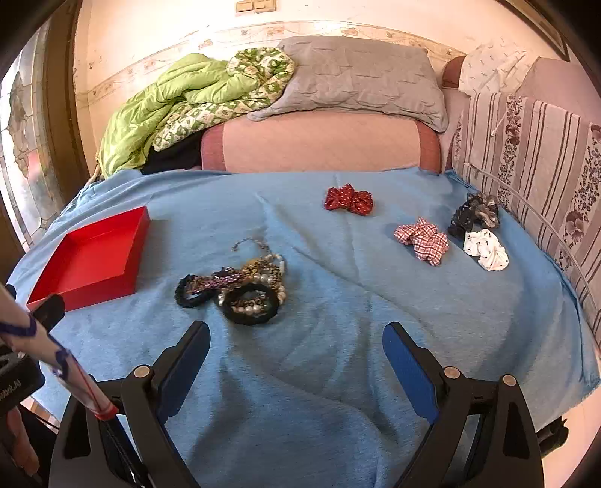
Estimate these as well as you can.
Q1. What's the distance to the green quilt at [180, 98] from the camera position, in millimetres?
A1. Close to 623 mm.

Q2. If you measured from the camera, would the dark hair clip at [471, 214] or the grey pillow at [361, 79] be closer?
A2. The dark hair clip.

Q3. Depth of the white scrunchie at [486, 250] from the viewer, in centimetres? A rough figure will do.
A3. The depth is 26 cm.

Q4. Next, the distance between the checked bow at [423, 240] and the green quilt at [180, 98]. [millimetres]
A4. Roughly 900 mm in a straight line.

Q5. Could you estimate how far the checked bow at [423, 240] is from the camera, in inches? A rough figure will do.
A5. Its depth is about 11 in.

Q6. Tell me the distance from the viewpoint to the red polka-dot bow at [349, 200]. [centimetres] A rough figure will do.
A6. It's about 40 cm away.

